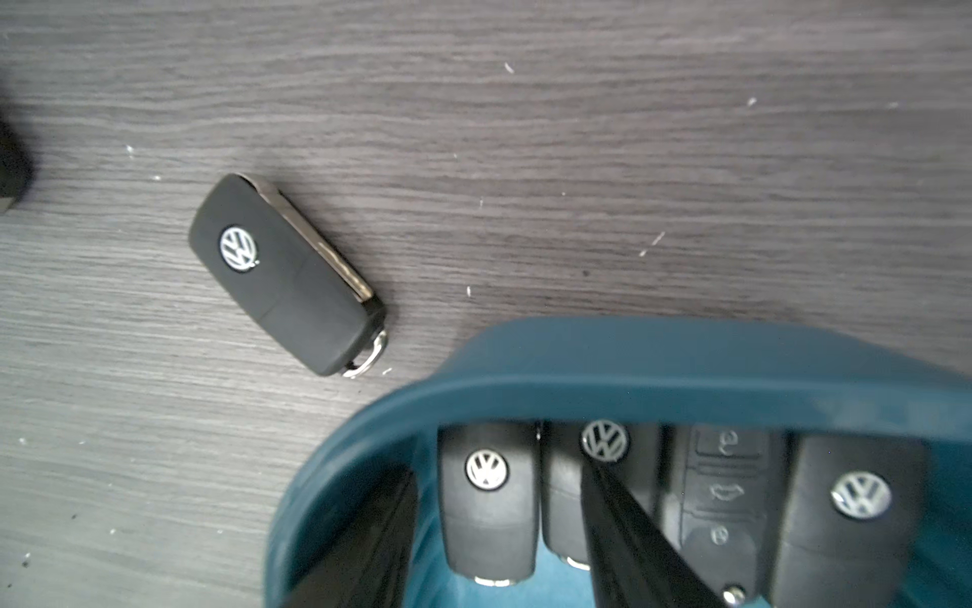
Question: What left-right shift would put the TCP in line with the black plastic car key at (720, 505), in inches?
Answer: 2.3 inches right, roughly.

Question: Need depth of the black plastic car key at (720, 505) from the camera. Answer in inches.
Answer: 3.4 inches or so.

